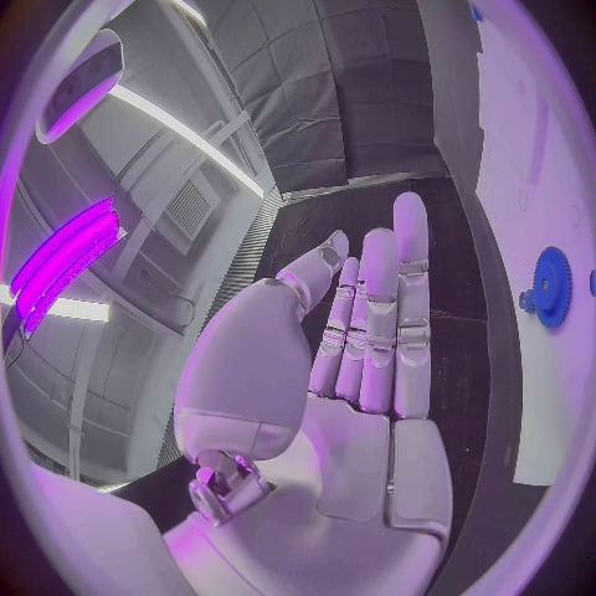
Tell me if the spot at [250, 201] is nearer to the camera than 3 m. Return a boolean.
True
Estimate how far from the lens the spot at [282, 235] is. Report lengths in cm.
120.3 cm.
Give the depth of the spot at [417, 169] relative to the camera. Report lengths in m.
0.857 m.
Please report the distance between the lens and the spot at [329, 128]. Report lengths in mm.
891 mm.
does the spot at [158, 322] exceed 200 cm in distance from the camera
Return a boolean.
False
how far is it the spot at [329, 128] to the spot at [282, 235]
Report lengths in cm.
69.7 cm.
